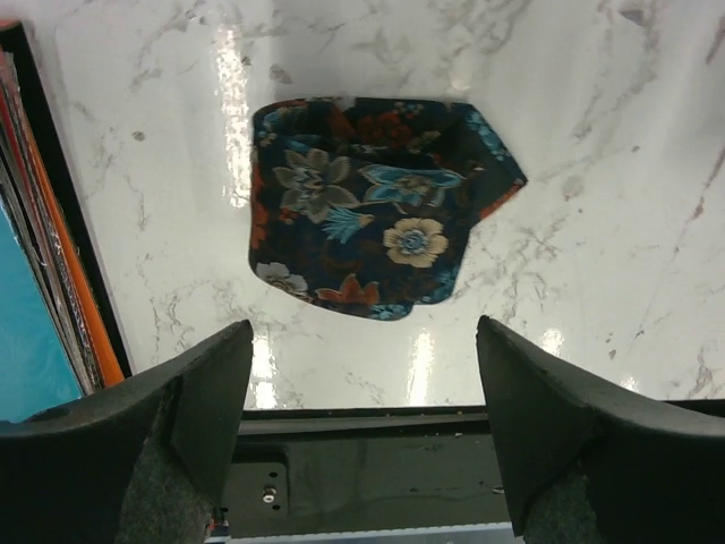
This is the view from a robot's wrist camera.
- remaining fingertip advance to the blue book located at (39, 382) (inches): 1.0
- the blue book located at (39, 382) left-right offset from the gripper axis (inches; count right as positive): -6.9
